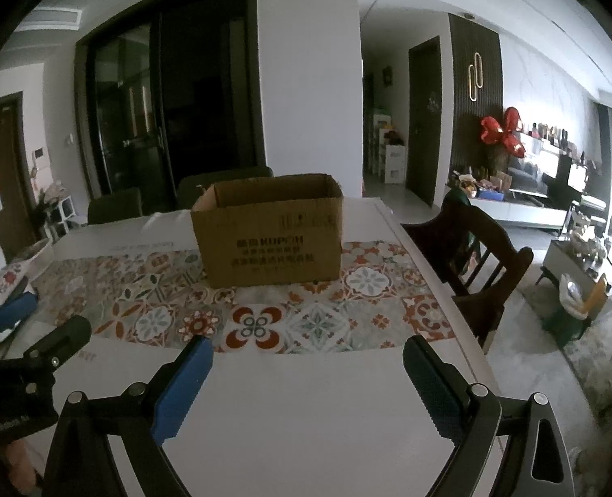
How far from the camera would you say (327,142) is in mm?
1424

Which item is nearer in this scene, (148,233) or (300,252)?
(300,252)

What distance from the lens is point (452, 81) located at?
1735mm

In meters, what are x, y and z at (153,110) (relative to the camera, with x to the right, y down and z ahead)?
(-1.063, -0.991, 1.328)

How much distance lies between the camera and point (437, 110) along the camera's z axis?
225.5cm

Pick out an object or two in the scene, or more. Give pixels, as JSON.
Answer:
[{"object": "wooden chair", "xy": [479, 260]}]

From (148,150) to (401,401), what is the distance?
2022 mm

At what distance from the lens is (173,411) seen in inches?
2.47

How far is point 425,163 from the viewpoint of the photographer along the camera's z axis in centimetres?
276.0

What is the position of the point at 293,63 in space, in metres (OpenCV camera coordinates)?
(-0.075, -1.076, 1.165)

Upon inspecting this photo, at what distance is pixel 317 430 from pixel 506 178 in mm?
2786

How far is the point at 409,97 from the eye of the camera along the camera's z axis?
9.434ft

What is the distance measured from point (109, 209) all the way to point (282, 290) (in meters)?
0.952

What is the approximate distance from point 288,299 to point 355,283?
118mm

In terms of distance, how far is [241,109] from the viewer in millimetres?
1432

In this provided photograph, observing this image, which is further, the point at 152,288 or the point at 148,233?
the point at 148,233

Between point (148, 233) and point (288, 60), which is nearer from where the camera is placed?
point (148, 233)

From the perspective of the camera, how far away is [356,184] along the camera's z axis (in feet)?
5.115
